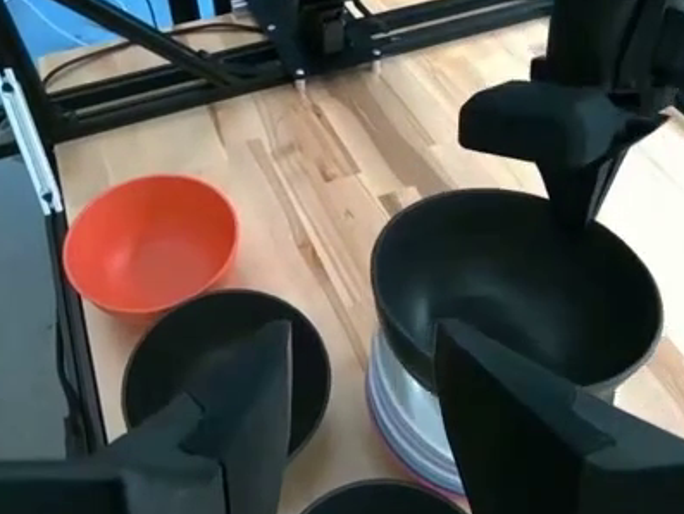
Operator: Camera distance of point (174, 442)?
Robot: 60 mm
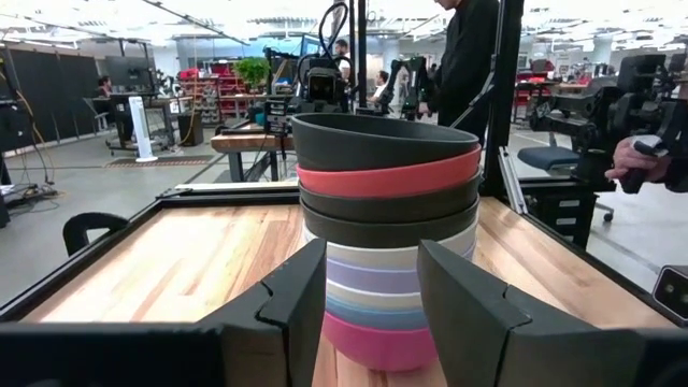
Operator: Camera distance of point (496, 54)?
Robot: 705 mm
